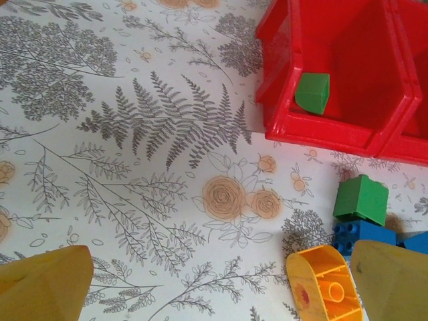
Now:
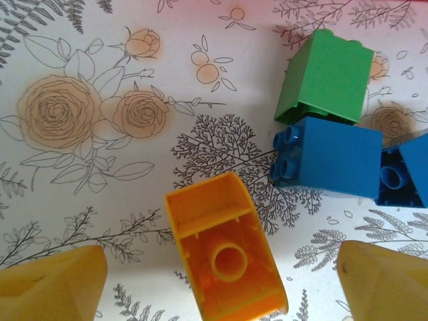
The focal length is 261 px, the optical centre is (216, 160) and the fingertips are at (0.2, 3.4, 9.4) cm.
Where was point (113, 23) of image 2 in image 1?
[252, 150]
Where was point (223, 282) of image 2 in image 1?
[334, 302]
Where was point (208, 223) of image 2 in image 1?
[327, 270]
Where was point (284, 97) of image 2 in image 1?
[339, 204]
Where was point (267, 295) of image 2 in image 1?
[355, 311]
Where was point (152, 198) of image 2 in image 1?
[271, 255]
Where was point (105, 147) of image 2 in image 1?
[247, 221]
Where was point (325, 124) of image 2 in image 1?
[369, 225]
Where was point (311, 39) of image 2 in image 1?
[359, 179]
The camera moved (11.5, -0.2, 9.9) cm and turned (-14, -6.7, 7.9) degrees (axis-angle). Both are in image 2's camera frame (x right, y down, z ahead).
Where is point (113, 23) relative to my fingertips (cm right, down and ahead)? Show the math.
Match in image 1: (252, 150)
Lens distortion: small
Without the rotation = (252, 150) rotated by (14, 6.7, -7.9) degrees = (280, 76)
Shift in x = 280 - 113 = 167 px
Pixels from centre = 280 - 216 = 64 px
Depth = (focal length * move right - pixels from centre * move ahead) / shift = (261 * 11.5 - 64 * 9.9) / 167 = (3001.5 - 633.6) / 167 = 2367.9 / 167 = 14.2 cm
Right of the camera ≈ -5.7 cm
Down from the camera ≈ -7.6 cm
From the fingertips = (right, down, depth) - fingertips = (-5.7, -7.6, 14.2) - (0.2, 3.4, 9.4) = (-5.9, -11.0, 4.8) cm
Between the fingers? no
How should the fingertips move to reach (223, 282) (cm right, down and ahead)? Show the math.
Match in image 1: (334, 302)
Lens distortion: small
Without the rotation = (334, 302) rotated by (14, 6.7, -7.9) degrees = (374, 216)
Shift in x = 374 - 223 = 151 px
Pixels from centre = 374 - 216 = 158 px
Depth = (focal length * move right - pixels from centre * move ahead) / shift = (261 * 11.5 - 158 * 9.9) / 151 = (3001.5 - 1564.2) / 151 = 1437.3 / 151 = 9.5 cm
Right of the camera = (x - centre x) * depth / focal length = (223 - 216) * 9.5 / 261 = 0.3 cm
Down from the camera = (y - centre y) * depth / focal length = (282 - 160) * 9.5 / 261 = 4.4 cm
From the fingertips = (right, down, depth) - fingertips = (0.3, 4.4, 9.5) - (0.2, 3.4, 9.4) = (0.1, 1.0, 0.1) cm
Between the fingers? maybe
